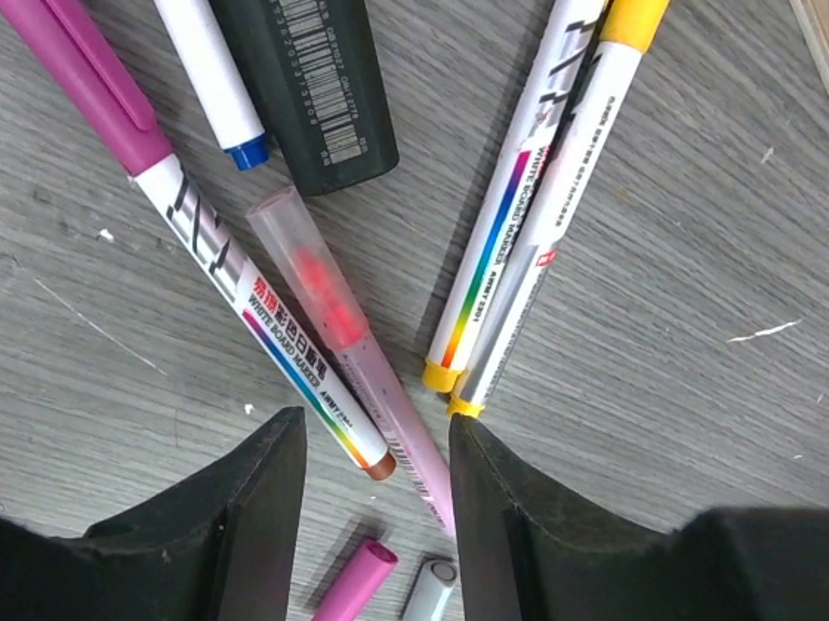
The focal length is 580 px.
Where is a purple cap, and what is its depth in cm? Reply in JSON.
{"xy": [59, 30], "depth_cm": 10.3}
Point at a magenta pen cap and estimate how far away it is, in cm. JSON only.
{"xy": [372, 562], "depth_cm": 17.4}
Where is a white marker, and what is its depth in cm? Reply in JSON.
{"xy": [191, 22], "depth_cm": 10.9}
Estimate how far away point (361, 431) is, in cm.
15.5
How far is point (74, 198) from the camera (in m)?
0.125
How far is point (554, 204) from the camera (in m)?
0.137
